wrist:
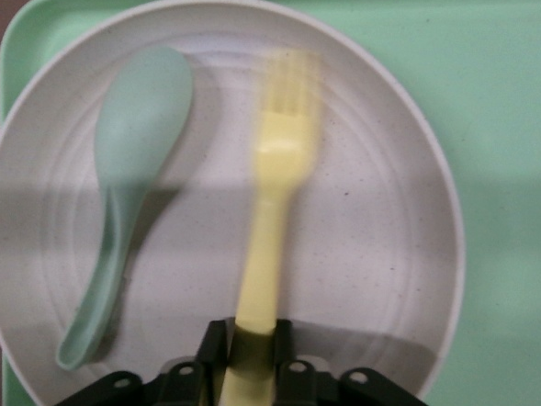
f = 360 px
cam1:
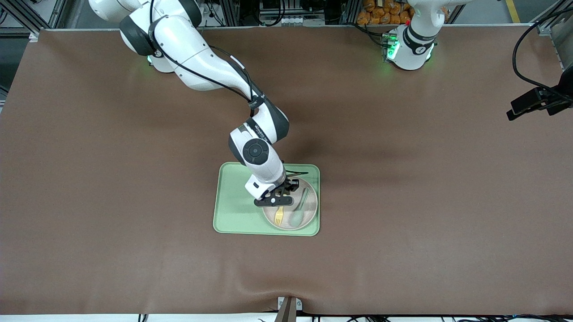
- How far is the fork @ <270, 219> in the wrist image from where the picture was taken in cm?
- 14 cm.
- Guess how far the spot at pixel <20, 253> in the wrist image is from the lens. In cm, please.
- 16 cm, roughly.
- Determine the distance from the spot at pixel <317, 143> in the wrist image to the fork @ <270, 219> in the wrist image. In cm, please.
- About 4 cm, straight-line.
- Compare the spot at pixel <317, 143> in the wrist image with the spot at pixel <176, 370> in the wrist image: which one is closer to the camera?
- That would be the spot at pixel <176, 370> in the wrist image.
